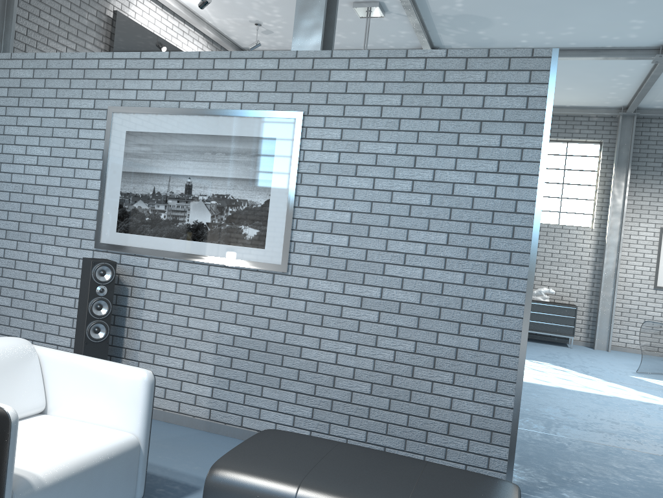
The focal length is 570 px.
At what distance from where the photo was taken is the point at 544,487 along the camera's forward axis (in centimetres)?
343

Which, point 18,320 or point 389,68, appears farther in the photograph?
point 18,320

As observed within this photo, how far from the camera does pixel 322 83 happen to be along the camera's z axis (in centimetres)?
357

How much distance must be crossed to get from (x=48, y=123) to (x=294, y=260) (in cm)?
221

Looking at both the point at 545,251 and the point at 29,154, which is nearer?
the point at 29,154

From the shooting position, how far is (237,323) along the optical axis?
12.2 ft

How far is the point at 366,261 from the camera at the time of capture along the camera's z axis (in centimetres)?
346

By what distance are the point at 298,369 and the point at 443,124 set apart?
1.72 meters

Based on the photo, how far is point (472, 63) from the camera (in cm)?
328

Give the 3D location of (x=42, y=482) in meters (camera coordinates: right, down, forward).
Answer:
(-1.04, 0.84, 2.07)

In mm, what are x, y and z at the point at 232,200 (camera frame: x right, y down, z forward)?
(-647, -318, 3736)

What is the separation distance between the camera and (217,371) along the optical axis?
3762 millimetres

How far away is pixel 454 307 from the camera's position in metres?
3.28

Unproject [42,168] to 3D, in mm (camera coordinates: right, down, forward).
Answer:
(-2146, -598, 4262)

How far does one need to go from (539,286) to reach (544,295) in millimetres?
383

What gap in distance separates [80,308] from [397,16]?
4.87 metres

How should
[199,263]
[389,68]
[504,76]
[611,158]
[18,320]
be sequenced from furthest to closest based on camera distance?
[611,158] → [18,320] → [199,263] → [389,68] → [504,76]

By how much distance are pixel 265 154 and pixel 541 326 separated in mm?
7250

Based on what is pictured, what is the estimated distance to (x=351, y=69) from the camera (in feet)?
11.5

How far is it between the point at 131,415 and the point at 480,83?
2.53m

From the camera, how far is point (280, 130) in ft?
11.9

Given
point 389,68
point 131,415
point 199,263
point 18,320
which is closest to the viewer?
point 131,415

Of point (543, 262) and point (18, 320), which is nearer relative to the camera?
point (18, 320)
